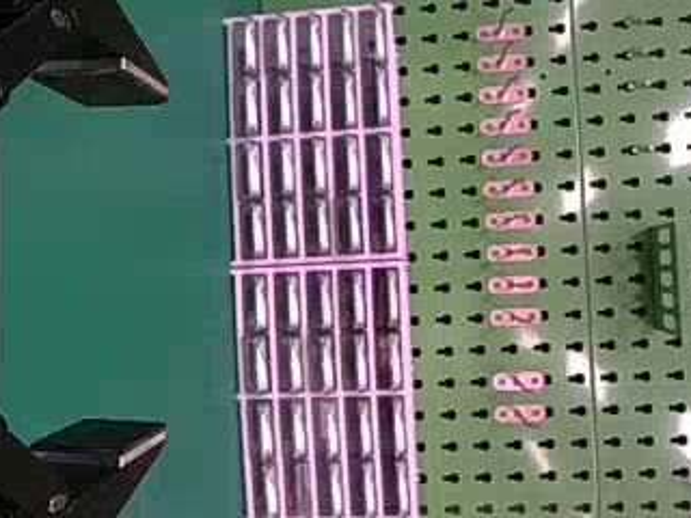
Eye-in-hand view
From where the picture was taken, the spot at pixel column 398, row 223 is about 588 mm away.
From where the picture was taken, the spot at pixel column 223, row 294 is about 592 mm away.
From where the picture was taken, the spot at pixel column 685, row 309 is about 631 mm away.
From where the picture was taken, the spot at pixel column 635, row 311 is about 676 mm away.
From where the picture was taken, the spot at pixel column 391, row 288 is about 577 mm away.
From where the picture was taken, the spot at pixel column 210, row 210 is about 573 mm away.
